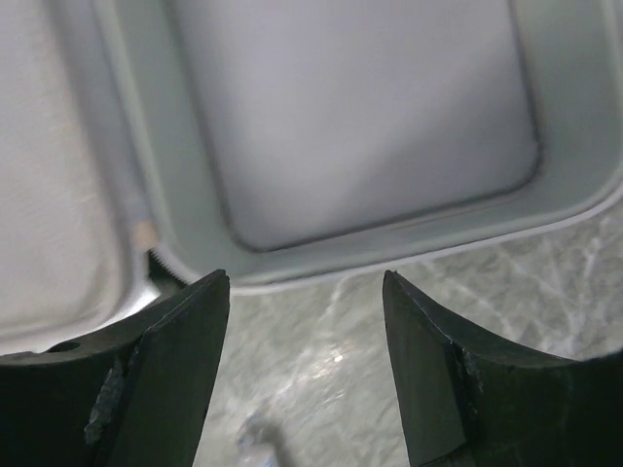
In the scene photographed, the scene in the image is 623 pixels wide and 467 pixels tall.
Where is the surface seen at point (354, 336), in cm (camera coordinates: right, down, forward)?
(2.5, 7.3, 26.7)

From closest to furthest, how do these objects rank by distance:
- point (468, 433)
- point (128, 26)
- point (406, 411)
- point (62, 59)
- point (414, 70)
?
point (468, 433) → point (406, 411) → point (62, 59) → point (128, 26) → point (414, 70)

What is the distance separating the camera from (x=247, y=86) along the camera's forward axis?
0.25 m

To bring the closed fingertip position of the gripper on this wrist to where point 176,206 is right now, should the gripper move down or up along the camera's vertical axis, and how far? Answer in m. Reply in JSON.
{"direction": "up", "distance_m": 0.031}

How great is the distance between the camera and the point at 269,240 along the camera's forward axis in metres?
0.26

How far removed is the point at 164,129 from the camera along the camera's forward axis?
20.3cm

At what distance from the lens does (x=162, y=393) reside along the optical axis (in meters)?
0.09

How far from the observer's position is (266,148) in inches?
10.07

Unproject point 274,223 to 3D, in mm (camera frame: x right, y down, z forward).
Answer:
(-31, -6, 262)

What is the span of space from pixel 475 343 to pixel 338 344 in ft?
0.66

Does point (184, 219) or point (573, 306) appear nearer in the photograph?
point (184, 219)

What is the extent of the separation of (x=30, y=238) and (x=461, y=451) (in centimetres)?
20.2

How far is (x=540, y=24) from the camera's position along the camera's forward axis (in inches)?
9.05

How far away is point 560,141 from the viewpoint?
0.735ft

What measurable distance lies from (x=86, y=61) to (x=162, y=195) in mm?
68

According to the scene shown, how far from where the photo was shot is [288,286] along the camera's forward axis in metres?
0.18

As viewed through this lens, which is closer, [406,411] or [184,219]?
[406,411]

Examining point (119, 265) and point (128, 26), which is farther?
point (128, 26)

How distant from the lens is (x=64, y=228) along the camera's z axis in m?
0.17

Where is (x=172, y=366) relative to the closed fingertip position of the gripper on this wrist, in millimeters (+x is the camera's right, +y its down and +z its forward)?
(-30, 14, -57)

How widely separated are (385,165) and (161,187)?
138mm

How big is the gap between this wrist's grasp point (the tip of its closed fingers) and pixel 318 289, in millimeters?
118

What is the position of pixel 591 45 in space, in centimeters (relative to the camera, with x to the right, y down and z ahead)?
(12.7, -8.7, 17.7)

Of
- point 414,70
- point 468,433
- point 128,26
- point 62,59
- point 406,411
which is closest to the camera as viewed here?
point 468,433

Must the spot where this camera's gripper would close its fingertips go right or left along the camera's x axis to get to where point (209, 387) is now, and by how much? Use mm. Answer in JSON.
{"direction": "left", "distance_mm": 30}

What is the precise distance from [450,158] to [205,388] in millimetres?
199

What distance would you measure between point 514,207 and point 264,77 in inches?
6.82
